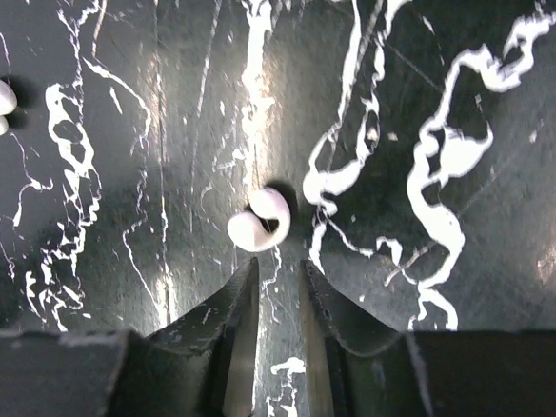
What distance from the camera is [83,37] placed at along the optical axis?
15.9cm

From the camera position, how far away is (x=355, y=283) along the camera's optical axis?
0.530 ft

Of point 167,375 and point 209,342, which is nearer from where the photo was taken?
point 167,375

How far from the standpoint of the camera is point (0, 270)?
9.58 inches

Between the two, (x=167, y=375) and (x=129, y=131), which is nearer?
(x=167, y=375)

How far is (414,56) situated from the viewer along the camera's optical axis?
0.123 m

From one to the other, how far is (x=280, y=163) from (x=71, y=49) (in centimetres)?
10.5

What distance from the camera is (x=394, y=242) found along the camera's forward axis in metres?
0.149

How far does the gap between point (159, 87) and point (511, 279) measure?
15.9cm

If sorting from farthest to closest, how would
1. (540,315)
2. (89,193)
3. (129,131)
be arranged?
(89,193) → (129,131) → (540,315)

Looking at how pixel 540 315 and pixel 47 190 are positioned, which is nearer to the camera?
pixel 540 315

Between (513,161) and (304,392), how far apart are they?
0.151 metres

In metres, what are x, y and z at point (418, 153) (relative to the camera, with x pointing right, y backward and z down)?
(0.050, -0.133, -0.020)

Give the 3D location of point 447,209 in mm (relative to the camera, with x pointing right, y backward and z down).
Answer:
(63, -137, 1)

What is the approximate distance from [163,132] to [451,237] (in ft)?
0.415

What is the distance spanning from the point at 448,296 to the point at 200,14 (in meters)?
0.147

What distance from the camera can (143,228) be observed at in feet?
0.620

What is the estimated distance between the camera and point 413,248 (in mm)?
147

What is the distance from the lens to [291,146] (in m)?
0.148

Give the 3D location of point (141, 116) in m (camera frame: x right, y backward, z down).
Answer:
(-0.060, -0.165, -0.040)

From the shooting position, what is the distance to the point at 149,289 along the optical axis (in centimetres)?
20.4

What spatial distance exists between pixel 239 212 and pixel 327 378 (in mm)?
99

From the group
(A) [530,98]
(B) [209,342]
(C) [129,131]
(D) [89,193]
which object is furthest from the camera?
(D) [89,193]
